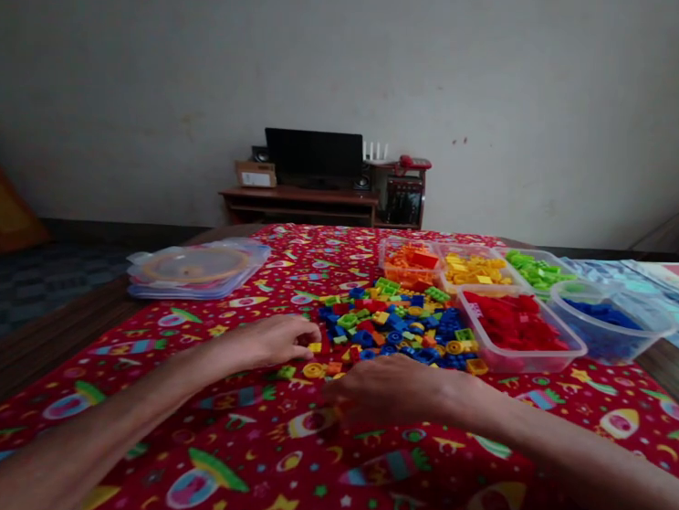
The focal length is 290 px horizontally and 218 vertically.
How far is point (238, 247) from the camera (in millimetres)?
609

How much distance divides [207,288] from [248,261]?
9.6 centimetres

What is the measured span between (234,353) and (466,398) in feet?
0.665

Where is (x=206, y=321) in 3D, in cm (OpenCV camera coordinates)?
(-18.1, 12.6, 43.8)

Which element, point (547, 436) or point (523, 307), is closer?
point (547, 436)

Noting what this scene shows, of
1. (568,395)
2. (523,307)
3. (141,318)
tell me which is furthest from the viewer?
(141,318)

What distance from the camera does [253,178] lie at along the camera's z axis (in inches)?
64.91

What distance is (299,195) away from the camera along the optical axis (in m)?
1.746

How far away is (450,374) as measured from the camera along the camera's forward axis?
0.665ft

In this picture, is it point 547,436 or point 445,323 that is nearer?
point 547,436

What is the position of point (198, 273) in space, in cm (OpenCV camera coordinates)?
(-22.3, 4.2, 52.3)

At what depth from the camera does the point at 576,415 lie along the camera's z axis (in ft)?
0.791

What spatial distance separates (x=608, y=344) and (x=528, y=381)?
5.62 inches

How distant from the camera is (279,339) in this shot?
0.987ft

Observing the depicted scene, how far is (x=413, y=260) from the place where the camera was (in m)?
0.525

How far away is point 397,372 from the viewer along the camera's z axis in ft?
0.706

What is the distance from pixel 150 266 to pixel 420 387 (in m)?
0.505

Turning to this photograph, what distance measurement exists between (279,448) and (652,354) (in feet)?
1.639

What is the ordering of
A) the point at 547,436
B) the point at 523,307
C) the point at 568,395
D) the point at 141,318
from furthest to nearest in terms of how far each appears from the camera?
the point at 141,318 > the point at 523,307 > the point at 568,395 > the point at 547,436

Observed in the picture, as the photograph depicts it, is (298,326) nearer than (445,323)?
Yes

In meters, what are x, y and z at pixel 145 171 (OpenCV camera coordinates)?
(-1.166, -0.671, 2.150)

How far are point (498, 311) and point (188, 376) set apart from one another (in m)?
0.343

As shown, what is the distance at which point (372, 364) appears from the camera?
9.35 inches
